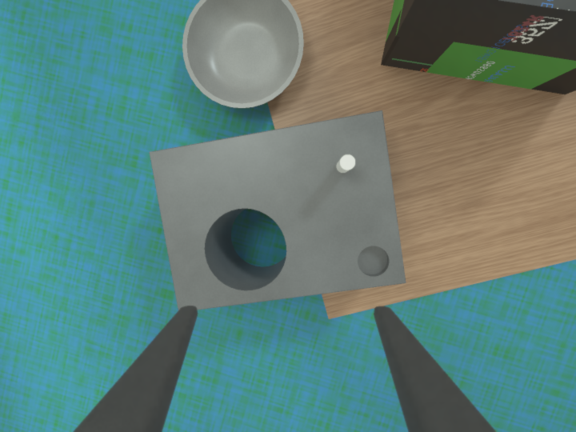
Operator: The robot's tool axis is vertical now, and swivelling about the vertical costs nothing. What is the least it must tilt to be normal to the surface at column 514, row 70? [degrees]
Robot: 90
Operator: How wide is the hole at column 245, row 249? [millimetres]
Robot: 47
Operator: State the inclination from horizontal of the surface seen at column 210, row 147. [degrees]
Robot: 0
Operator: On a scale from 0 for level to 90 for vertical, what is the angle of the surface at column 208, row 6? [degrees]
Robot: 62
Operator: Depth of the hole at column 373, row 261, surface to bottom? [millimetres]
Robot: 5
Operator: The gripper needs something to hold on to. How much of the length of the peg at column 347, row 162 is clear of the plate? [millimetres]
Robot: 25
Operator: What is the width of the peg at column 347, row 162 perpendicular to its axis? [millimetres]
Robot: 7
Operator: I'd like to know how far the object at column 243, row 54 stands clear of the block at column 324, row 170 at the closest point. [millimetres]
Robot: 25
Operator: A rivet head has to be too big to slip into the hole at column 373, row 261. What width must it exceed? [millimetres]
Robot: 17
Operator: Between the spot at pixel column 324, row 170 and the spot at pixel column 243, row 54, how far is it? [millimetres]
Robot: 116
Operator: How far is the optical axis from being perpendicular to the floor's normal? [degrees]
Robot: 84
